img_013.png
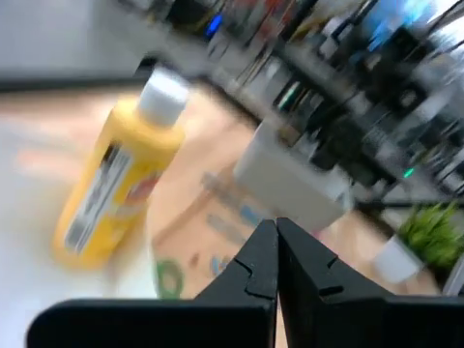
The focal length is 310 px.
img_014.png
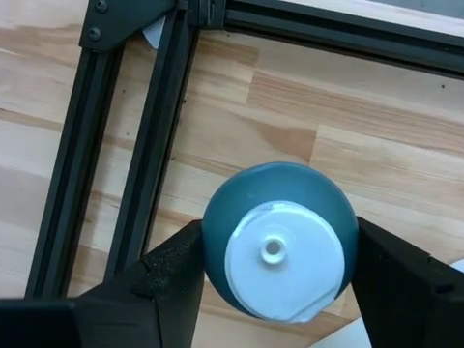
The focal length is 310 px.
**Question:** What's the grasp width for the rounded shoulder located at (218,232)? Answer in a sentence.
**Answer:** Side to side, the width of the rounded shoulder located at (218,232) is about 0.043 m.

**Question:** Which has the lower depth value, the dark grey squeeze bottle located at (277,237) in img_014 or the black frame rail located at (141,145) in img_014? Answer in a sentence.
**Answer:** Of the dark grey squeeze bottle located at (277,237) in img_014 and the black frame rail located at (141,145) in img_014, nearest the camera position is the dark grey squeeze bottle.

